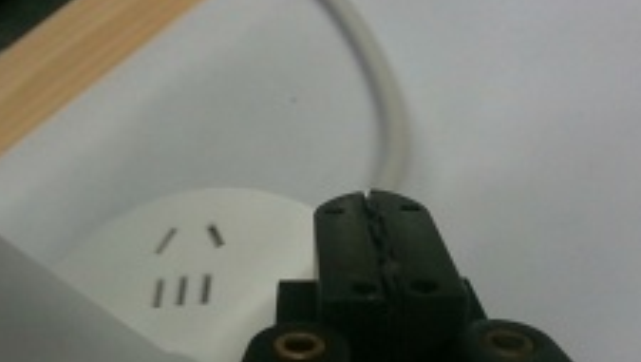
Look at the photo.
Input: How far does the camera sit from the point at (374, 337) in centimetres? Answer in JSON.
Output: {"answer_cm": 7.8}
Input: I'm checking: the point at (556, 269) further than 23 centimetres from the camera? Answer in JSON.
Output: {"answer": false}
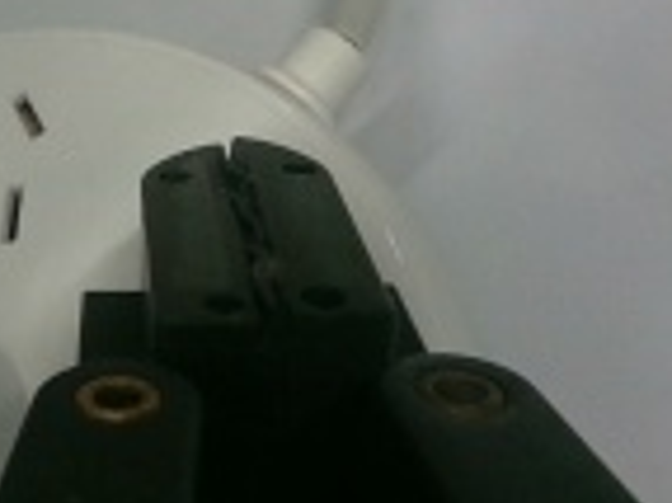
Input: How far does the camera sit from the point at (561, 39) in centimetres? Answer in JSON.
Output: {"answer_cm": 15.4}
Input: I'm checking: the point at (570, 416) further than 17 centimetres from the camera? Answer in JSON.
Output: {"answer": false}
